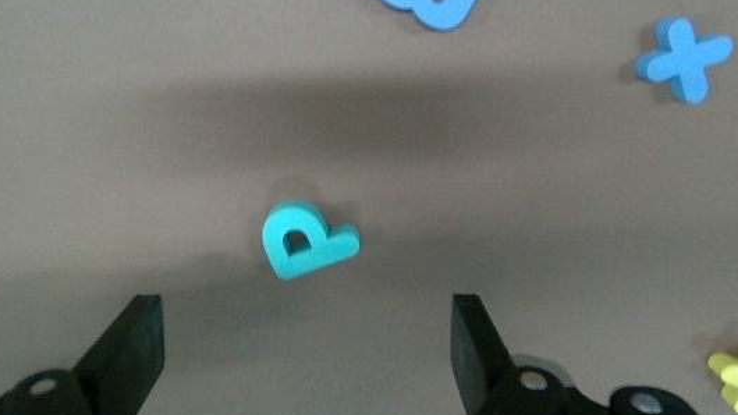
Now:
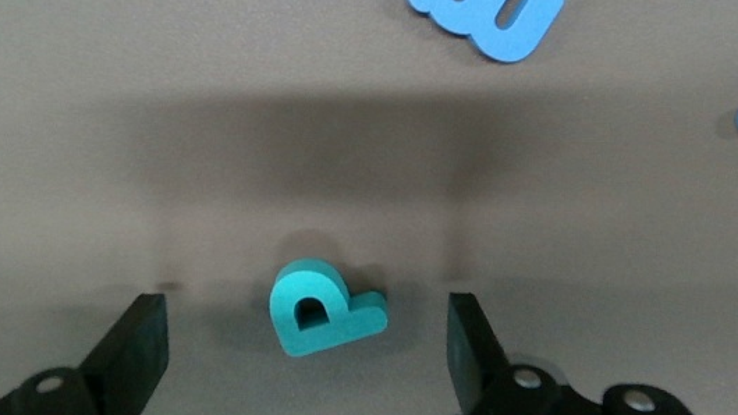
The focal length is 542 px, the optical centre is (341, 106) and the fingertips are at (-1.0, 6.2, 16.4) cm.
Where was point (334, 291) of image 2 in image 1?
[314, 223]
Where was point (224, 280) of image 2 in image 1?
[224, 223]
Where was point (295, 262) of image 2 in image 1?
[282, 202]
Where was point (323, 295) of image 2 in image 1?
[306, 227]
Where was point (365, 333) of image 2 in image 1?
[342, 256]
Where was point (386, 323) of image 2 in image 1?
[358, 247]
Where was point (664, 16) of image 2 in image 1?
out of view
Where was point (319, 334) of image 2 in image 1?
[304, 259]
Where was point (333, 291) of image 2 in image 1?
[314, 224]
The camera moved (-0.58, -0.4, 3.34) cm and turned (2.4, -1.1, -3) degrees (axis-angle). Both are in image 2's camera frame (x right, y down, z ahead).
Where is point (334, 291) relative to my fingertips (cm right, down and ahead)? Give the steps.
In image 1: (314, 223)
Lens distortion: small
With the camera's turn undone = (314, 223) rotated by (-2.4, 1.1, 3) degrees = (317, 246)
Disparity in y = 246 - 291 = -45 px
Pixels from centre = 246 - 106 = 140 px
Depth = (focal length · move down - pixels from centre · move ahead) / disparity = (542 · (-0.4) - 140 · 3.34) / (-45) = (-216.8 - 467.6) / (-45) = -684.4 / (-45) = 15.2 cm
Right of the camera = (x - centre x) · depth / focal length = (334 - 341) · 15.2 / 542 = -0.2 cm
Down from the camera = (y - centre y) · depth / focal length = (291 - 106) · 15.2 / 542 = 5.2 cm
Offset = (right, down, depth) - fingertips = (-0.2, 5.2, 15.2) - (-1.0, 6.2, 16.4) = (0.8, -1.0, -1.2) cm
Between the fingers? maybe
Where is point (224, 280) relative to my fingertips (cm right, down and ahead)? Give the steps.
In image 1: (224, 223)
Lens distortion: small
With the camera's turn undone = (224, 223) rotated by (-2.4, 1.1, 3) degrees = (227, 240)
Disparity in y = 240 - 280 = -40 px
Pixels from centre = 240 - 106 = 134 px
Depth = (focal length · move down - pixels from centre · move ahead) / disparity = (542 · (-0.4) - 134 · 3.34) / (-40) = (-216.8 - 447.56) / (-40) = -664.36 / (-40) = 16.6 cm
Right of the camera = (x - centre x) · depth / focal length = (224 - 341) · 16.6 / 542 = -3.6 cm
Down from the camera = (y - centre y) · depth / focal length = (280 - 106) · 16.6 / 542 = 5.3 cm
Offset = (right, down, depth) - fingertips = (-3.6, 5.3, 16.6) - (-1.0, 6.2, 16.4) = (-2.6, -0.9, 0.2) cm
Between the fingers? maybe
